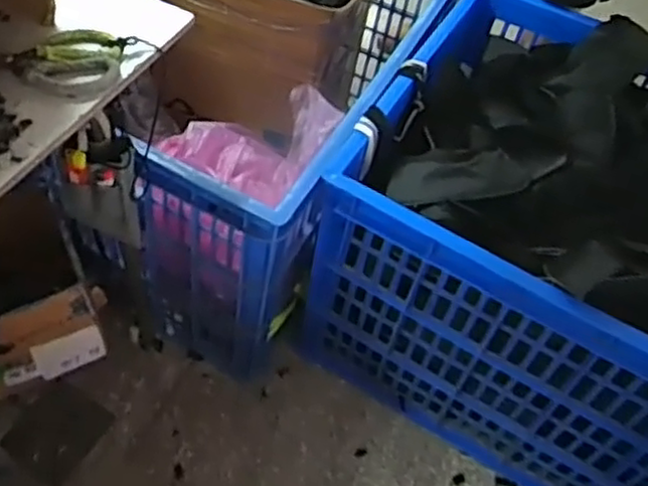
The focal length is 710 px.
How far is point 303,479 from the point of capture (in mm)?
1191

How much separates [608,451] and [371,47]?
0.922 m

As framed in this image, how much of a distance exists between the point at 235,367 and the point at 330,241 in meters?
0.317

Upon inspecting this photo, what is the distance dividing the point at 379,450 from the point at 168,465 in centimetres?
34.7

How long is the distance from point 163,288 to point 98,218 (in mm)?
283

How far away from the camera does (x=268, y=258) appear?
100.5 cm

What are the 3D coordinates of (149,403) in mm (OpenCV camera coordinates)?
(-302, 263, 1256)

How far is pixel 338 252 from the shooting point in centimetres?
109.6

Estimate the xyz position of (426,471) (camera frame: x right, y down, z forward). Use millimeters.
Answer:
(160, 360, 1260)

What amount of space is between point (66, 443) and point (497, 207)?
73.5cm

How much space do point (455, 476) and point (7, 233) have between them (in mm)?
826

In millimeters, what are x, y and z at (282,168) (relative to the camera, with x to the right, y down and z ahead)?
(-75, -134, 1215)

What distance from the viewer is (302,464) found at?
3.937ft

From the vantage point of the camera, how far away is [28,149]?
2.218ft

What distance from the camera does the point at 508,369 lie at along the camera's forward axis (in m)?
1.068

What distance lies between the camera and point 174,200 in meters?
1.039

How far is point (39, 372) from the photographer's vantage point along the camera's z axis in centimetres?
108.0

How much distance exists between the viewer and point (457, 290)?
39.65 inches
